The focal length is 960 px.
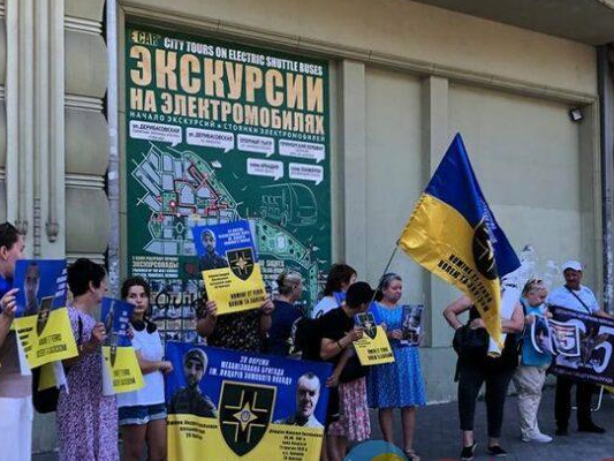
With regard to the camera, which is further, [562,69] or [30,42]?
[562,69]

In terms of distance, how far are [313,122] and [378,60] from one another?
125 centimetres

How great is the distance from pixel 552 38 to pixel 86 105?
7.57m

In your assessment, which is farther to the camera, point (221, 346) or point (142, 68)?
point (142, 68)

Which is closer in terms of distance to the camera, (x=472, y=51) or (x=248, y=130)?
(x=248, y=130)

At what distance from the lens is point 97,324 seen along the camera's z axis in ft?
17.4

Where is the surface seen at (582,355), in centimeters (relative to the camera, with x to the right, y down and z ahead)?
(282, 128, 985)

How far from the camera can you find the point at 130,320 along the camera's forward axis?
19.7 ft

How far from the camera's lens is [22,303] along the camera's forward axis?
451 centimetres

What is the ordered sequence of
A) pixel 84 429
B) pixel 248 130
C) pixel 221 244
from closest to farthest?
1. pixel 84 429
2. pixel 221 244
3. pixel 248 130

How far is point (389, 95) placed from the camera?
12222mm

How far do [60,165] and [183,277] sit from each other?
197 centimetres

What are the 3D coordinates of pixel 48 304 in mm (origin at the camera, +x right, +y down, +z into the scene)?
(-1283, 369, 4757)

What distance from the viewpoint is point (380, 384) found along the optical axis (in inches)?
321

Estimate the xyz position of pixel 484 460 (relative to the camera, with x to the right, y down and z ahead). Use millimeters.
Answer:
(1540, 1996, 8336)

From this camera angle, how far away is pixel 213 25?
10.3m

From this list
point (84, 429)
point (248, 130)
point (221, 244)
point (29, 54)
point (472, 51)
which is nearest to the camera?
point (84, 429)

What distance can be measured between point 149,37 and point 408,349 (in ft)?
14.2

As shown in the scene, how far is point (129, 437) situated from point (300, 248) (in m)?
5.24

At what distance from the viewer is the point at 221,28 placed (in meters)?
10.4

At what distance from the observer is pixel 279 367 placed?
22.6 feet

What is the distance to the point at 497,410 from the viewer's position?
859cm

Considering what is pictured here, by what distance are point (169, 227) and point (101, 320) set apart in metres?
4.31
